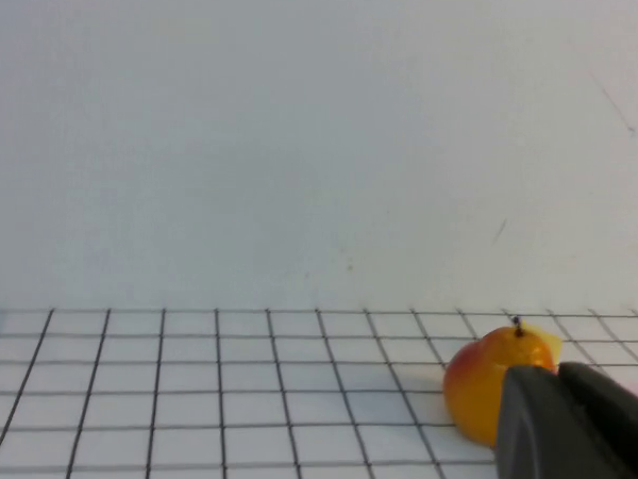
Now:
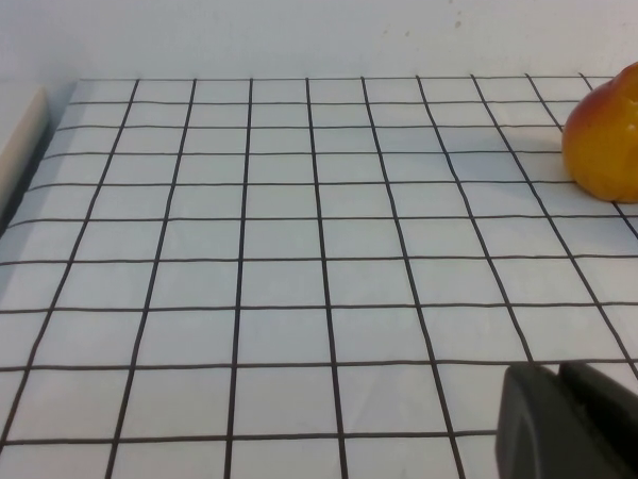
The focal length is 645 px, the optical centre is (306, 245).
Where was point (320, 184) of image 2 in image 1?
[226, 427]
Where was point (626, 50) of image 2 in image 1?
[495, 292]
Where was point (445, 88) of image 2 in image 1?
[342, 322]
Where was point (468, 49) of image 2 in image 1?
[361, 288]
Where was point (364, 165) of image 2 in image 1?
[268, 405]
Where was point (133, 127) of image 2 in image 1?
[43, 362]
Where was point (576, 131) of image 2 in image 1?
[454, 382]
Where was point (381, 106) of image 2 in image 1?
[285, 340]
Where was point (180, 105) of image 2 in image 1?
[92, 338]
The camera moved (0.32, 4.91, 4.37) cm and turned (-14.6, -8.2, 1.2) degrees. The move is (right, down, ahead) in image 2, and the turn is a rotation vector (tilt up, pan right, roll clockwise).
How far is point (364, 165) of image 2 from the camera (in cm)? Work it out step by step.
Match in image 1: (268, 405)
Lens distortion: small
Corrected for the turn = (268, 405) rotated by (14.6, 8.2, -1.2) degrees = (362, 237)
Shift in y = 237 - 165 = 72 px
Pixels from centre = 237 - 245 = -8 px
Depth = (focal length · move down - pixels from centre · move ahead) / shift = (645 · 4.91 - (-8) · 4.37) / 72 = (3166.95 - (-34.96)) / 72 = 3201.91 / 72 = 44.5 cm
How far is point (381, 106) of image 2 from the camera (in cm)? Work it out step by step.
Match in image 1: (285, 340)
Lens distortion: small
Corrected for the turn = (285, 340) rotated by (14.6, 8.2, -1.2) degrees = (378, 174)
Shift in y = 174 - 106 = 68 px
Pixels from centre = 174 - 245 = -71 px
Depth = (focal length · move down - pixels from centre · move ahead) / shift = (645 · 4.91 - (-71) · 4.37) / 68 = (3166.95 - (-310.27)) / 68 = 3477.22 / 68 = 51.1 cm
